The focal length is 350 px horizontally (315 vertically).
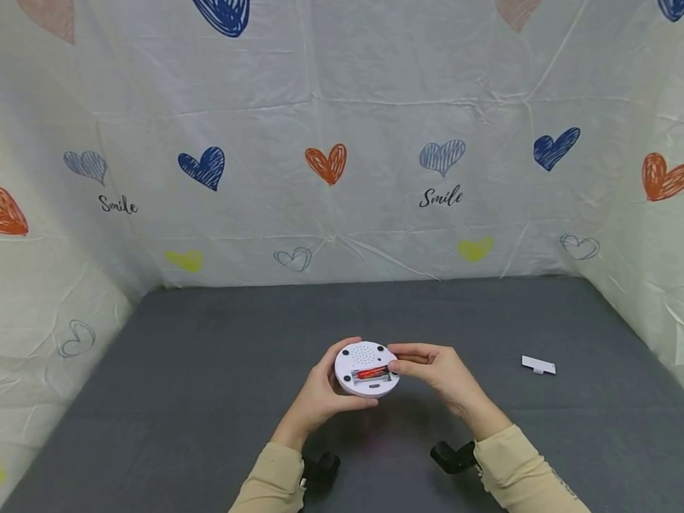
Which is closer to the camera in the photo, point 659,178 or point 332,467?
point 332,467

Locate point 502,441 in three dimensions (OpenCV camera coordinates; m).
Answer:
(0.175, 0.223, 0.378)

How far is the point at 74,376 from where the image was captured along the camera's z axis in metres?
0.614

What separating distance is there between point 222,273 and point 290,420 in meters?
0.440

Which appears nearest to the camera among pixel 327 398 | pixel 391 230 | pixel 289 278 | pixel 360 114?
pixel 327 398

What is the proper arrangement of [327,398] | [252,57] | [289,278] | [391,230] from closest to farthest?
[327,398]
[252,57]
[391,230]
[289,278]

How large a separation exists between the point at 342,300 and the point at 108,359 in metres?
0.460

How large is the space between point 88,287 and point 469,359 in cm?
72.4

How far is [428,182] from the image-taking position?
0.641 metres

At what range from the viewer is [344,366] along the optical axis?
46.8 cm

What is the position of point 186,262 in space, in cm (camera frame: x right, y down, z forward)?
(-33.6, 1.4, 76.9)

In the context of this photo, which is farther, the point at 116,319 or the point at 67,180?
the point at 116,319

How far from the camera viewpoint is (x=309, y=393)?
45.9 centimetres

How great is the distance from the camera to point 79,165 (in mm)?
623

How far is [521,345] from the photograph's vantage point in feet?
2.074

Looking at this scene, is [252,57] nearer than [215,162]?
Yes

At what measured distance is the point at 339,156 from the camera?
1.988 feet

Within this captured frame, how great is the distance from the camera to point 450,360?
45.5 cm

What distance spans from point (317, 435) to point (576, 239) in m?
0.664

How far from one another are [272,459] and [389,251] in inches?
18.48

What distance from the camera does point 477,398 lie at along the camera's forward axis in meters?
0.410

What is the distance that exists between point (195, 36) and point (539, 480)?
0.718m

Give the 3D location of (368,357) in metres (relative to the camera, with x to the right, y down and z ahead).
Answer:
(0.038, 0.155, 0.487)
